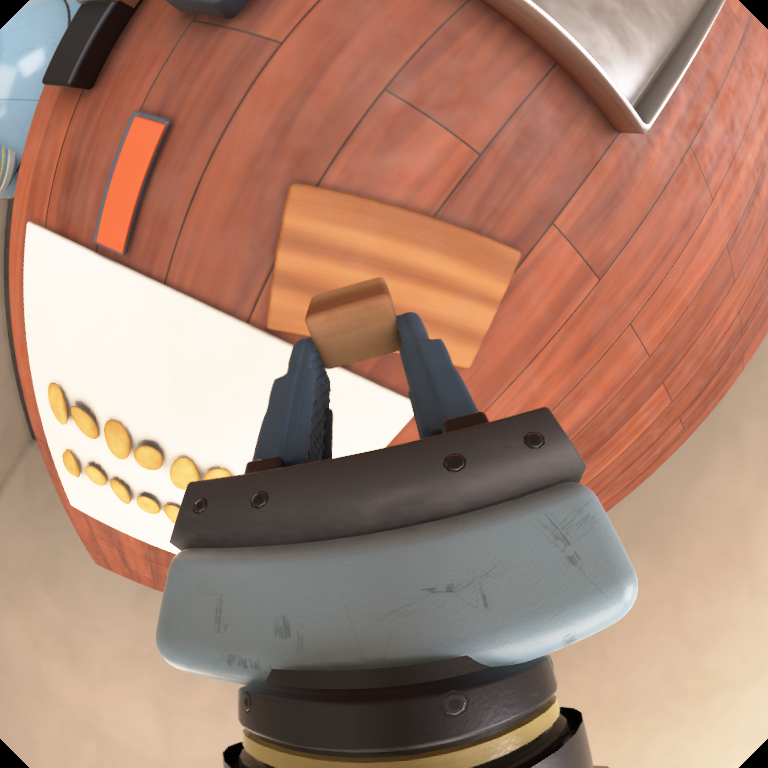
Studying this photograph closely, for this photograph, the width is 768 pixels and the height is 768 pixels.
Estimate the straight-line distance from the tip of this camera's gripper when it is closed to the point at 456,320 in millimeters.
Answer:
176

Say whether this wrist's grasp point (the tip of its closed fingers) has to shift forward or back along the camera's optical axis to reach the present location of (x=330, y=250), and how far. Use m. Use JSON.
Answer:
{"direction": "forward", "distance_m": 0.097}

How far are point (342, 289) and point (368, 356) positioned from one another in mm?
36

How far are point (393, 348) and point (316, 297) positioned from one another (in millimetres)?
47

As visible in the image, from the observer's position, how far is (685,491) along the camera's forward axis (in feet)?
3.28

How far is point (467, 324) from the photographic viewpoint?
304mm

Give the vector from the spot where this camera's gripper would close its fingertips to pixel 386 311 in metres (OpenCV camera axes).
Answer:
(0.012, -0.015, -0.018)

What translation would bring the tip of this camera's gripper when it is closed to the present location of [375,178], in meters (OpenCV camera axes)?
(0.004, -0.155, 0.072)

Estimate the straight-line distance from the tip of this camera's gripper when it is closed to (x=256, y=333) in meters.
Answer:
0.18

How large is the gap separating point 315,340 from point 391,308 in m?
0.04

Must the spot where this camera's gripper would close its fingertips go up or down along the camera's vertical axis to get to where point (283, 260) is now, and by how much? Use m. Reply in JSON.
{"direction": "up", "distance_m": 0.090}

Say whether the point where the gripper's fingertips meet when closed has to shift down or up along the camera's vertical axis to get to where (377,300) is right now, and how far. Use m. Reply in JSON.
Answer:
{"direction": "up", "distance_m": 0.019}

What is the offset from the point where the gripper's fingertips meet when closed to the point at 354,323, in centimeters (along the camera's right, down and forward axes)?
(-0.2, -1.0, -1.6)

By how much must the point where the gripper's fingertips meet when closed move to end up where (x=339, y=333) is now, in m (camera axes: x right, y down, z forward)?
(-0.009, -0.006, -0.013)

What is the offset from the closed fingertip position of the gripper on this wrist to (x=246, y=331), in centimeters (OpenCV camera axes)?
(-12.4, -3.5, 13.4)

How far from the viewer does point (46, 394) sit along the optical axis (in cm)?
28.8

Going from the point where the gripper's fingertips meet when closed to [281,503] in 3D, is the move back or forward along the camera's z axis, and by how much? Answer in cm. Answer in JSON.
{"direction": "back", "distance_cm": 9.1}

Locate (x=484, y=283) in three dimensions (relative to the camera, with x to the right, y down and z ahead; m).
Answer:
(0.096, -0.096, 0.279)

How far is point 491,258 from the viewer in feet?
0.87

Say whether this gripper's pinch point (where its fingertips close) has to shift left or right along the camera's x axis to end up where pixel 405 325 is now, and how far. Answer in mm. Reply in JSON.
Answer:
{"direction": "right", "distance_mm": 20}
